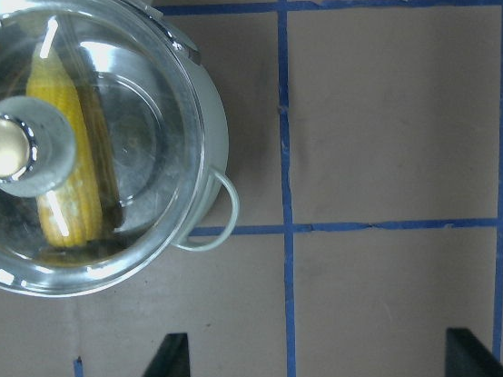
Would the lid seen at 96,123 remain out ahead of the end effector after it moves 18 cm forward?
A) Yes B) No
A
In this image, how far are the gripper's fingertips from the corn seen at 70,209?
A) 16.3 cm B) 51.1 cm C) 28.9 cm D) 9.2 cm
C
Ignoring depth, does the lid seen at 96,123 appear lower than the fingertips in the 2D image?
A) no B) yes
A
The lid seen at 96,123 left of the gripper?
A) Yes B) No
A
